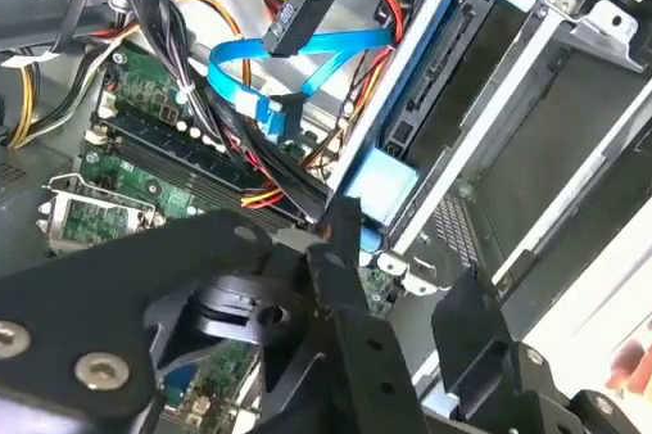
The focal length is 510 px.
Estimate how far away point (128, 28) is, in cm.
28.5
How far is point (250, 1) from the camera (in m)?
0.31
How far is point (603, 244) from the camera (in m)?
0.20
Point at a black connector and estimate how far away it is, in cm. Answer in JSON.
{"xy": [307, 4], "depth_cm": 15.1}
